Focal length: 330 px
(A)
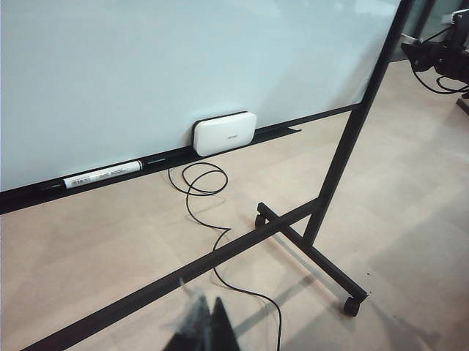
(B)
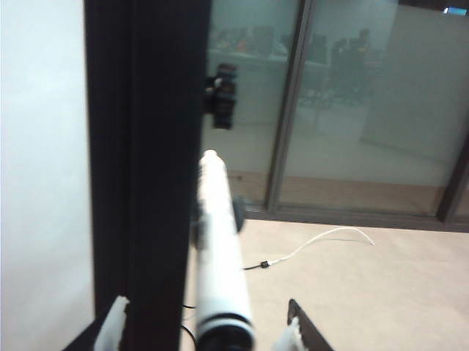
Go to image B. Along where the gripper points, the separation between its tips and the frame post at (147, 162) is 0.028 m.
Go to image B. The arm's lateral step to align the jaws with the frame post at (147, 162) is 0.020 m left.
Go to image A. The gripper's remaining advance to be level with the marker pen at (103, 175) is 0.353 m.
